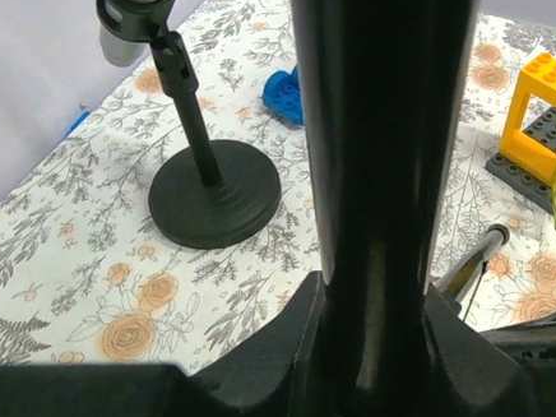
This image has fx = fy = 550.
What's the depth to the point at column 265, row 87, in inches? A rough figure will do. about 22 inches
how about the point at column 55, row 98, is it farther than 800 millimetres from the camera no
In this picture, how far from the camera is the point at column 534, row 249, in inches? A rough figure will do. about 17 inches
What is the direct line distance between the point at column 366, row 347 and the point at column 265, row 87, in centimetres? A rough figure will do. about 47 centimetres
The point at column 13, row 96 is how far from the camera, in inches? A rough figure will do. about 20 inches
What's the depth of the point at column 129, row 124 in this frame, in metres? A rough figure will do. about 0.57 metres
